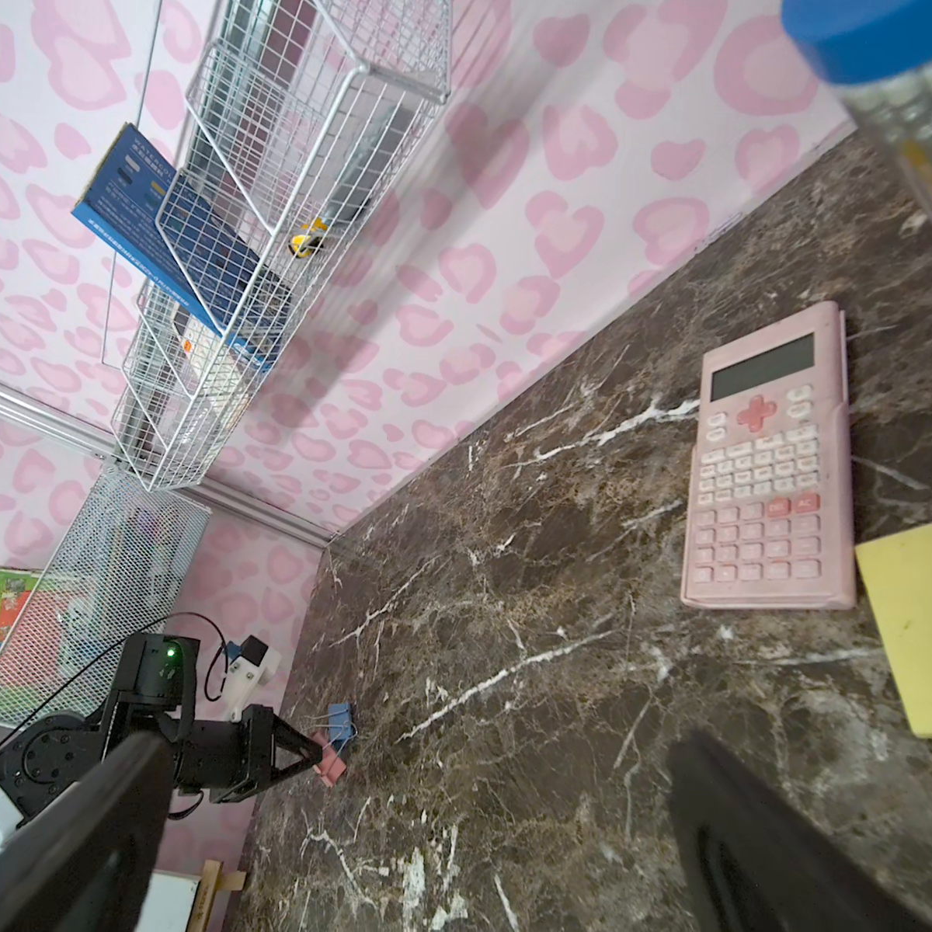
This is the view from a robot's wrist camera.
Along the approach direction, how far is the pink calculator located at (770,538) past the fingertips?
Approx. 16.4cm.
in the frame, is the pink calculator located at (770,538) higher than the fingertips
Yes.
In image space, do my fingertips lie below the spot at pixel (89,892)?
No.
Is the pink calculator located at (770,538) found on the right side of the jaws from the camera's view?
yes
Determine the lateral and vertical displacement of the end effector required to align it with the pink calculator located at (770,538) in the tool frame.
Right 18.4cm, down 6.3cm.
